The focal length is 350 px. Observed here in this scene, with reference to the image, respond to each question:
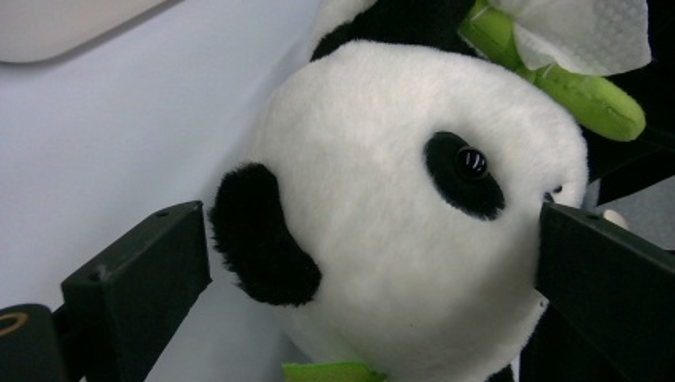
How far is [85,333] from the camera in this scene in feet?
0.200

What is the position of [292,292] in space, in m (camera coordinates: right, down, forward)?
(-0.012, 0.027, 0.093)

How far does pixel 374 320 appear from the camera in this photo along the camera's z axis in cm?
10.9

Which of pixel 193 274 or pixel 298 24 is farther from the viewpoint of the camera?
pixel 298 24

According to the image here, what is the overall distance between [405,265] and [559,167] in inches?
1.98

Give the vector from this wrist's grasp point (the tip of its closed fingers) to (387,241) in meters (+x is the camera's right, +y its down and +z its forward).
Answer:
(0.005, 0.009, -0.006)

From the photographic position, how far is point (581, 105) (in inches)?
5.00

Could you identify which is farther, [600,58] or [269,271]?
[600,58]

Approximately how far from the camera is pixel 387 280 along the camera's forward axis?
10.6 cm

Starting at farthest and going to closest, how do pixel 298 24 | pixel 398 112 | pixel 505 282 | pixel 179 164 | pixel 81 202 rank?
pixel 298 24 → pixel 179 164 → pixel 81 202 → pixel 398 112 → pixel 505 282

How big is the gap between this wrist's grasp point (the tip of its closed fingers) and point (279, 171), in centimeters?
3.3

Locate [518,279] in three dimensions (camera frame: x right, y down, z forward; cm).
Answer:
(4.8, 2.3, 9.0)

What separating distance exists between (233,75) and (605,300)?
0.225 m

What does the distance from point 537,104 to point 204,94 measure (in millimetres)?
186

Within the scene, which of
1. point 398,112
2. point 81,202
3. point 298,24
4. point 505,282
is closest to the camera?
point 505,282

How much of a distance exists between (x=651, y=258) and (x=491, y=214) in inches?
1.31

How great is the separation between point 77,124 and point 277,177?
0.135 meters

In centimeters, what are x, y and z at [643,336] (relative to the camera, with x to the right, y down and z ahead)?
(5.6, 2.6, 6.2)

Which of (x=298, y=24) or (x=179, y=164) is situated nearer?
(x=179, y=164)

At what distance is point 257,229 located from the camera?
0.377 ft

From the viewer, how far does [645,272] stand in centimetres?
6.2

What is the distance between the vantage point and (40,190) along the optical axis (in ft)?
0.520

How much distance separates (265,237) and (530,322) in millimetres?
81

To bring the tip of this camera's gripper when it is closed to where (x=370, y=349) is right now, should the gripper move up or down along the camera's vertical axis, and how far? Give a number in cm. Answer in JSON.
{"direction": "down", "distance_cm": 4.5}

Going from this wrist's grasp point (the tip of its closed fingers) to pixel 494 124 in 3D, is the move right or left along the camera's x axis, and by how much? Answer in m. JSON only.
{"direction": "right", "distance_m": 0.032}

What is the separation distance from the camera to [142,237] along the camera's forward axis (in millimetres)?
75

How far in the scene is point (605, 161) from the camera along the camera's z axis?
0.410 m
